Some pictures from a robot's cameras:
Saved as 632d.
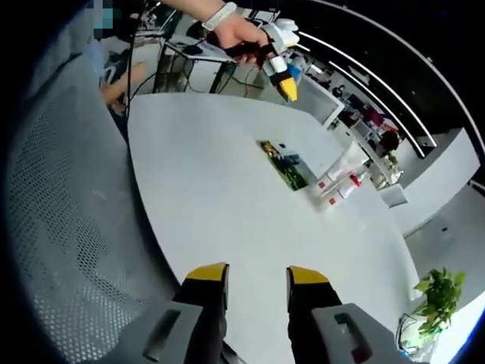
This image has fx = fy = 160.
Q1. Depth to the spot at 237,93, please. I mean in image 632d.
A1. 2.72 meters

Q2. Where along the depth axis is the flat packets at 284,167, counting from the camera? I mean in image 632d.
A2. 0.44 meters

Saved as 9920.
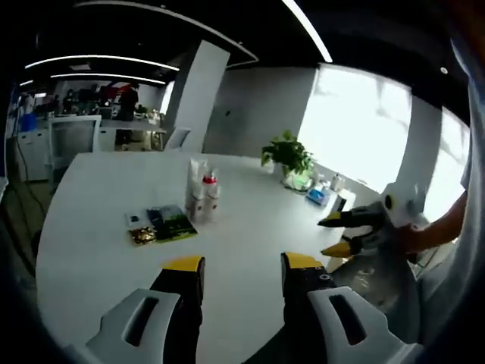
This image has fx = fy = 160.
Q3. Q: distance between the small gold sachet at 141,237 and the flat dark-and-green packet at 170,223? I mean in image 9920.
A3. 0.10 meters

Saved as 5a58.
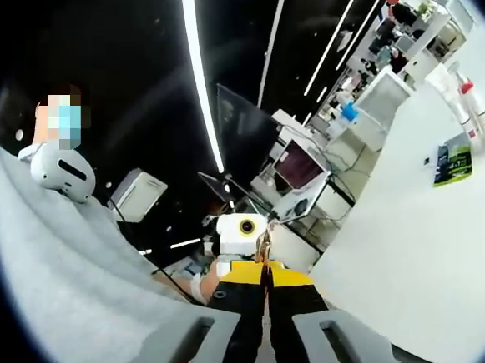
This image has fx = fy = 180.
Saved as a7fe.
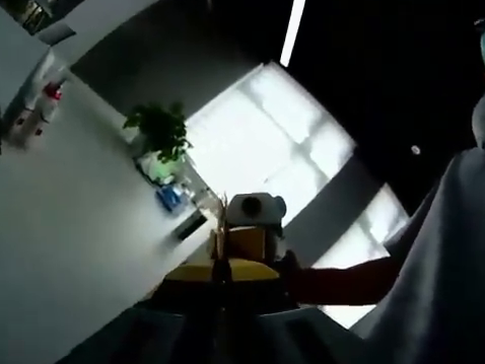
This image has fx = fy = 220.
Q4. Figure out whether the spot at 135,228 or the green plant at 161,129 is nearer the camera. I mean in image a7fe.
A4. the spot at 135,228

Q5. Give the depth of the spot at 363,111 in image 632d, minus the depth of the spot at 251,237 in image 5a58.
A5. 3.30 meters

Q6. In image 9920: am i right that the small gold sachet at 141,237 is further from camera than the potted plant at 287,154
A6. no

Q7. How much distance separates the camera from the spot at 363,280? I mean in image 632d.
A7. 0.30 meters

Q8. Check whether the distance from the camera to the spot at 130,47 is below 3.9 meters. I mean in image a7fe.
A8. yes

